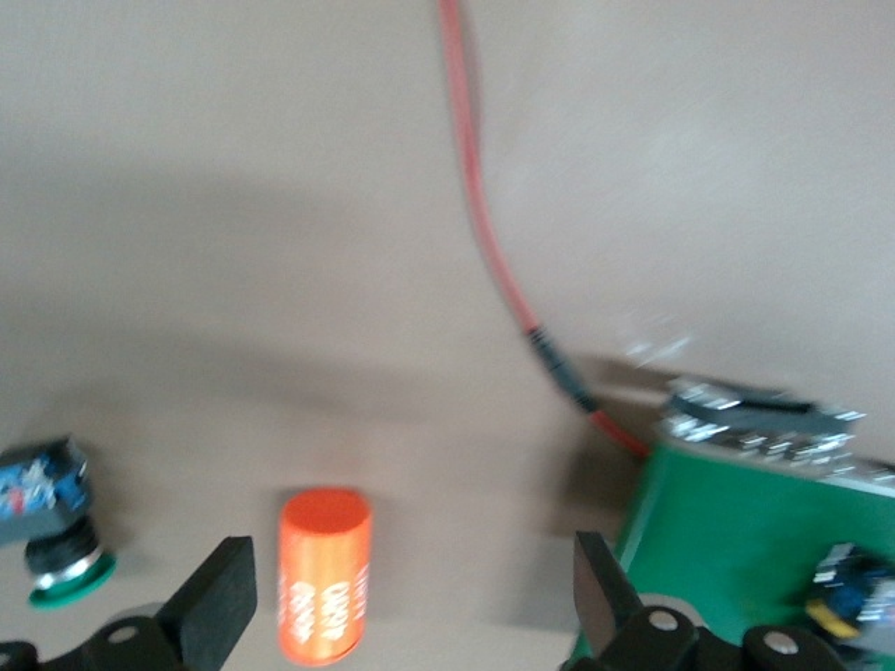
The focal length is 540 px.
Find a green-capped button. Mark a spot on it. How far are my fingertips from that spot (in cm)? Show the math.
Where the fingertips would meet: pixel (417, 546), depth ~ 16.4 cm
Green-capped button: pixel (55, 529), depth ~ 26.4 cm
Forward = object depth - fingertip depth = 26.4 - 16.4 = 10.0 cm
Right of the fingertips ~ -18.5 cm
Down from the fingertips ~ 3.0 cm
Straight-line distance = sqrt(forward**2 + right**2 + down**2) = sqrt(10.0**2 + (-18.5)**2 + 3.0**2) = 21.2 cm
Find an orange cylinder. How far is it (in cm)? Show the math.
Location: (325, 573)
Edge pixels: (278, 576), (368, 576)
Apparent size = 368 - 278 = 90 px
Physical size ~ 4.6 cm
Depth = focal length * physical size / apparent size = 540 * 4.6 / 90 = 27.6 cm
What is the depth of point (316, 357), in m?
0.280
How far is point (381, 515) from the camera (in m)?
0.314
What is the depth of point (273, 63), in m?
0.237
